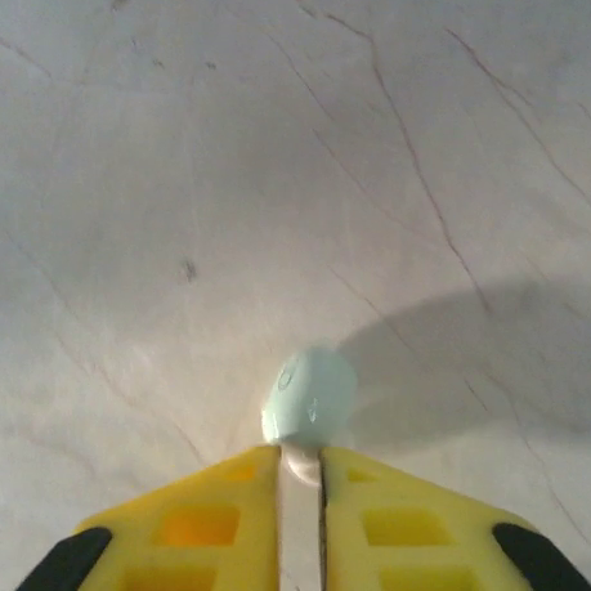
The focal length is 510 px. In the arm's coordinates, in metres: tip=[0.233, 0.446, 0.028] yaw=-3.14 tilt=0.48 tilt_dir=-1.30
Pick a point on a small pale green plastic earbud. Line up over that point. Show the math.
Small pale green plastic earbud: pixel (310, 399)
Spot straight below the gripper: (309, 450)
Error right in the picture ≈ 0.001 m
Error up in the picture ≈ 0.011 m
Picture right, in the arm's axes = (cos(yaw), sin(yaw)) = (cos(-3.14), sin(-3.14)) = (-1.000, -0.002)
Picture up, in the arm's axes = (-sin(yaw), cos(yaw)) = (0.002, -1.000)
Move = error right * picture right + error up * picture up = 0.001 * (-1.000, -0.002) + 0.011 * (0.002, -1.000) = (-0.001, -0.011) m
New position = tip + move = (0.233, 0.446) + (-0.001, -0.011) = (0.232, 0.435) m
Distance to move = sqrt((-0.001)^2 + (-0.011)^2) = 0.011 m
Lined up already (within 0.02 m)? 0.011 < 0.02, so yes
